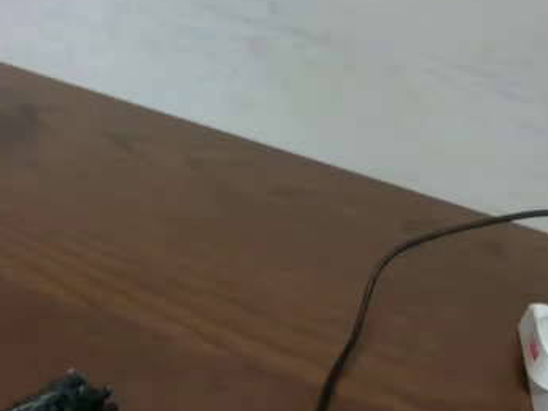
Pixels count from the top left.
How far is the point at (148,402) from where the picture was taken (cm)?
29.3 cm
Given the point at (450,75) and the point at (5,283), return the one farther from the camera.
The point at (450,75)
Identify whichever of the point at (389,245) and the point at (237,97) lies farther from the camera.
The point at (237,97)
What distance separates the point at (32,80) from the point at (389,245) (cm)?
49.7 cm
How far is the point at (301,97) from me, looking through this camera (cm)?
61.7 cm
